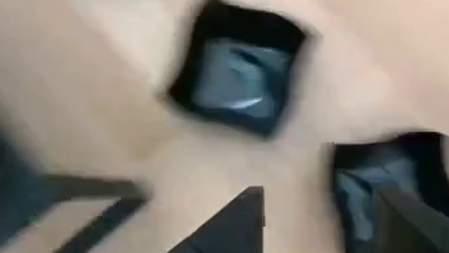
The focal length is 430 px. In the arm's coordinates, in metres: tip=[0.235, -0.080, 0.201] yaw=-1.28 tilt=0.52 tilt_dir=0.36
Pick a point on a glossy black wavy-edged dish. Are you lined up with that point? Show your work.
Glossy black wavy-edged dish: at (246, 42)
Spot straight below the gripper: (297, 197)
Error right in the image ≈ -0.039 m
Error up in the image ≈ 0.115 m
Image right, in the arm's axes = (cos(yaw), sin(yaw)) = (cos(-1.28), sin(-1.28)) = (0.287, -0.958)
Image up, in the arm's axes = (-sin(yaw), cos(yaw)) = (0.958, 0.287)
Move = error right × image right + error up × image up = -0.039 × (0.287, -0.958) + 0.115 × (0.958, 0.287) = (0.099, 0.070) m
New position = tip + move = (0.235, -0.080) + (0.099, 0.070) = (0.334, -0.010) m
Length of the move = √(0.099² + 0.070²) = 0.121 m
Lined up (within 0.02 m)? 0.121 ≥ 0.02, so no
